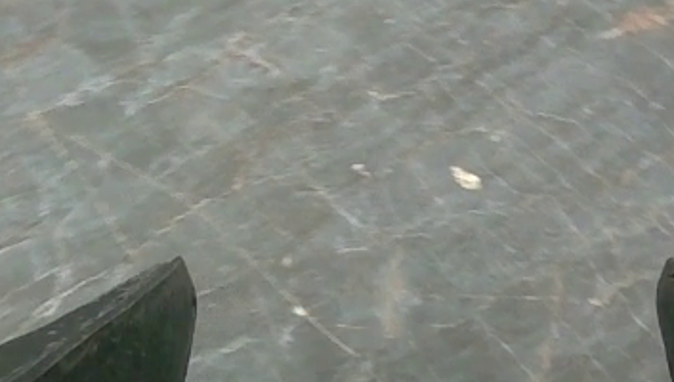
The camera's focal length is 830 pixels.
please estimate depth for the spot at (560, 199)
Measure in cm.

26.4 cm

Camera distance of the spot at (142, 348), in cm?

12.7 cm

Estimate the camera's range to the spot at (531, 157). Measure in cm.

27.2 cm

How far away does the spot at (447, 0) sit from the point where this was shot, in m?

0.313 m

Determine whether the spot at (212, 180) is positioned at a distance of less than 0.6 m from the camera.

yes

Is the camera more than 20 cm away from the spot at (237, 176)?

yes

